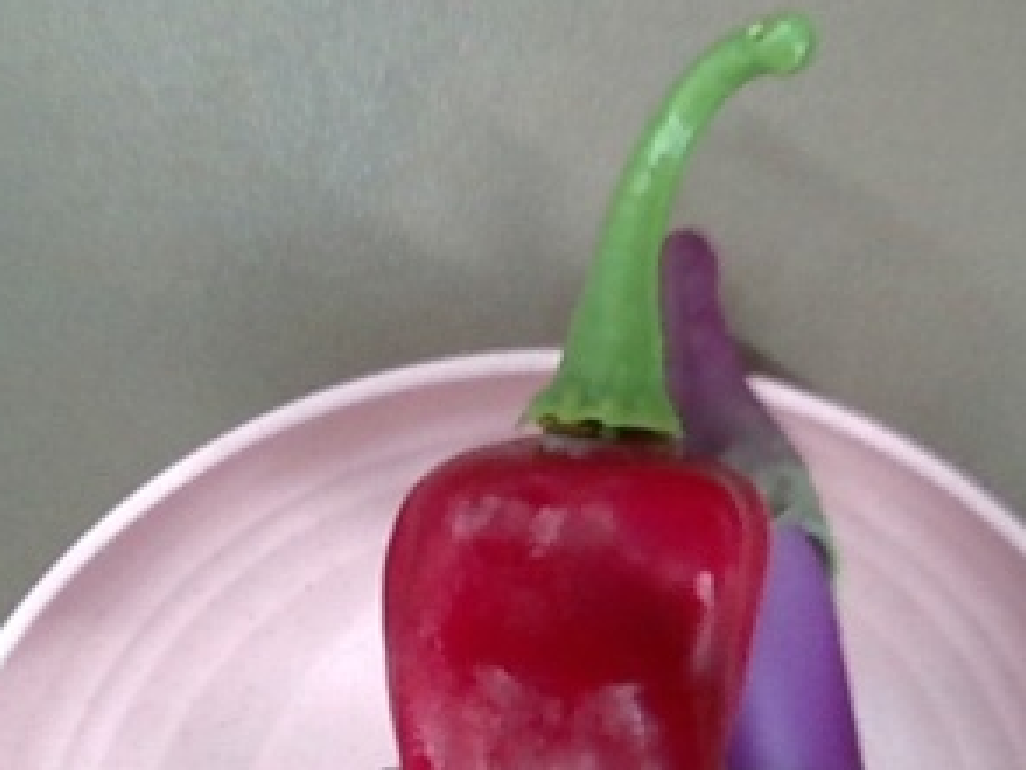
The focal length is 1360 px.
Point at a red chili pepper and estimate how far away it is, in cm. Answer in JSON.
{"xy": [576, 568], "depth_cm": 12.8}
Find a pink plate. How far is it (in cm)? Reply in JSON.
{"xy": [162, 743], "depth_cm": 21.1}
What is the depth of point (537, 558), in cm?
12.8
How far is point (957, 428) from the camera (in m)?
0.224
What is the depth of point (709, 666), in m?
0.129
